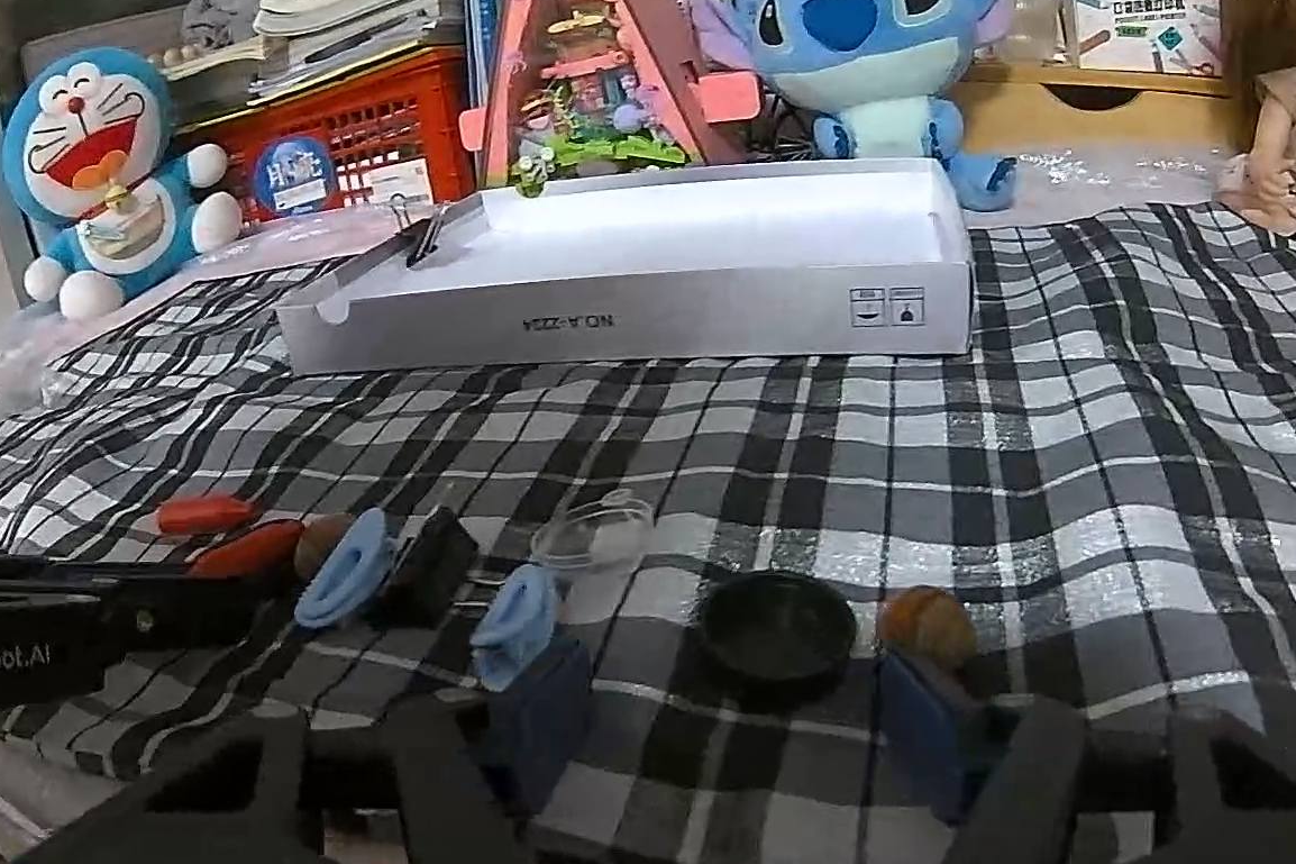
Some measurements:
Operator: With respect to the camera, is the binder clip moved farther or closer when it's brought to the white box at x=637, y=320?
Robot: farther
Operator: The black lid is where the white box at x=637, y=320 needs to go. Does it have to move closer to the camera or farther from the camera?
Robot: closer
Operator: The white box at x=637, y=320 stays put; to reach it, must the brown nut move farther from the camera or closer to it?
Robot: farther
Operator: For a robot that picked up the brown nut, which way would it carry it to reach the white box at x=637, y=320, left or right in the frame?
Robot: left
